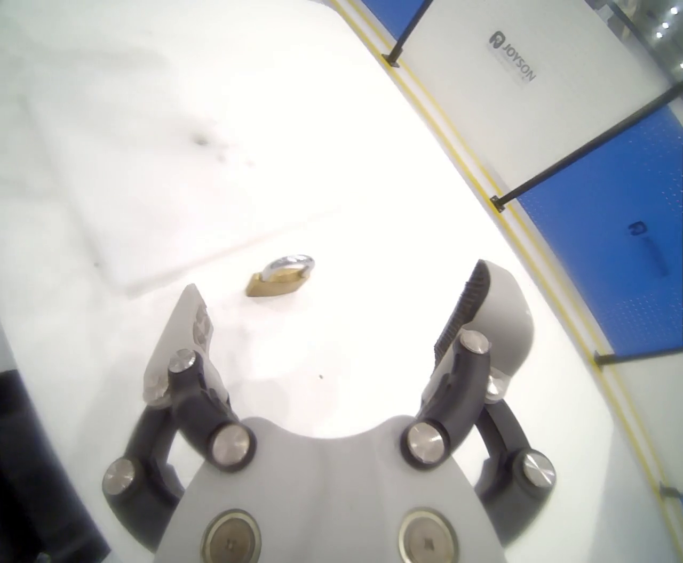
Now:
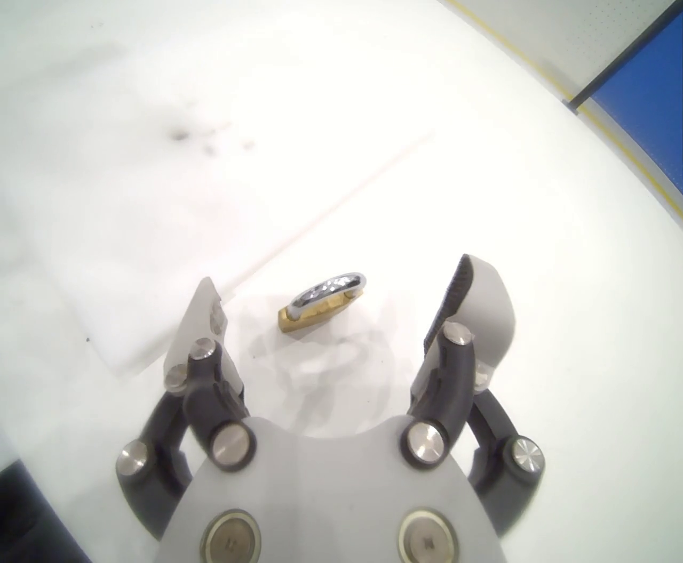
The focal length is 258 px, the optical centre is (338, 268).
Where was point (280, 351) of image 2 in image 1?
[245, 309]
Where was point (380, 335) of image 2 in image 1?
[317, 315]
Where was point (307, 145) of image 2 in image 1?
[292, 175]
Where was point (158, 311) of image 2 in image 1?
[158, 258]
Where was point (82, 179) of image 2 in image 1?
[117, 148]
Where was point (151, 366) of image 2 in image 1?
[144, 295]
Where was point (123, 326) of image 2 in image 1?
[128, 262]
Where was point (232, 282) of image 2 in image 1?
[218, 252]
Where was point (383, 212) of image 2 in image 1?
[335, 234]
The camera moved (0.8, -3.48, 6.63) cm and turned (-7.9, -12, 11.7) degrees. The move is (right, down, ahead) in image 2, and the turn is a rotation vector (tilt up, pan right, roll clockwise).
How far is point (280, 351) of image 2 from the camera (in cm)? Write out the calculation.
Match in image 1: (245, 309)
Lens distortion: small
Corrected for the turn = (245, 309) rotated by (7.9, 12, -11.7) degrees = (309, 284)
Disparity in y = 284 - 351 = -67 px
Pixels from centre = 284 - 268 = 16 px
Depth = (focal length * move down - pixels from centre * move ahead) / disparity = (258 * (-3.48) - 16 * 6.63) / (-67) = (-897.84 - 106.08) / (-67) = -1003.92 / (-67) = 15.0 cm
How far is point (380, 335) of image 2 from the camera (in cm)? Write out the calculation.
Match in image 1: (317, 315)
Lens distortion: small
Corrected for the turn = (317, 315) rotated by (7.9, 12, -11.7) degrees = (377, 277)
Disparity in y = 277 - 335 = -58 px
Pixels from centre = 277 - 268 = 9 px
Depth = (focal length * move down - pixels from centre * move ahead) / disparity = (258 * (-3.48) - 9 * 6.63) / (-58) = (-897.84 - 59.67) / (-58) = -957.51 / (-58) = 16.5 cm
